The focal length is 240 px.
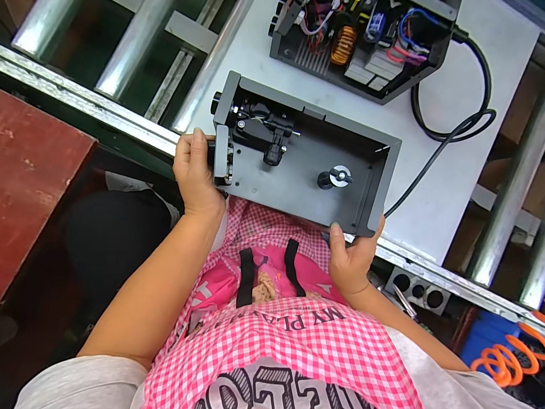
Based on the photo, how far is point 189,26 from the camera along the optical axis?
2.171ft

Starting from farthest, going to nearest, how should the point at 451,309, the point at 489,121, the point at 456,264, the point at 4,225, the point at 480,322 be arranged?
the point at 456,264
the point at 451,309
the point at 480,322
the point at 489,121
the point at 4,225

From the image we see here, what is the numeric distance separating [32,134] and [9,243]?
0.165 metres

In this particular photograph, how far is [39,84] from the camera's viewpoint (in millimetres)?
405

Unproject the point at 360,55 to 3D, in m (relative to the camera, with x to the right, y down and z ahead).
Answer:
(0.159, -0.270, 0.428)

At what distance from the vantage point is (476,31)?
1.724 feet

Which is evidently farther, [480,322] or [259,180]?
[480,322]

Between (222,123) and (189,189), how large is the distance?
0.327ft

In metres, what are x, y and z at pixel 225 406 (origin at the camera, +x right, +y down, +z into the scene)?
(-0.035, 0.150, 0.177)

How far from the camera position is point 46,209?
362 mm

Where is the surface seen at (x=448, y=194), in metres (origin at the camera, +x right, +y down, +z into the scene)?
(0.377, -0.022, 0.507)

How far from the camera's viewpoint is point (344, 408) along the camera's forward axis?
0.613ft

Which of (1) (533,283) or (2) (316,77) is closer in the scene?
(2) (316,77)

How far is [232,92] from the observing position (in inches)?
11.81

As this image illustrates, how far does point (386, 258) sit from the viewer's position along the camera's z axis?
493 mm

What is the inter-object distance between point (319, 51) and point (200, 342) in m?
0.525

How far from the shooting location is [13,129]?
0.355 m

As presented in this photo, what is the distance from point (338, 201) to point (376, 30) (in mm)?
262

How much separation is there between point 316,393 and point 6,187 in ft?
1.620

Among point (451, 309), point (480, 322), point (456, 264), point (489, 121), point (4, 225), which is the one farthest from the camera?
point (456, 264)

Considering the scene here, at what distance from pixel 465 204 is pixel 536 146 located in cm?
24.5

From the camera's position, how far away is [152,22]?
1.466ft

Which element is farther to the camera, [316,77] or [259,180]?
[316,77]
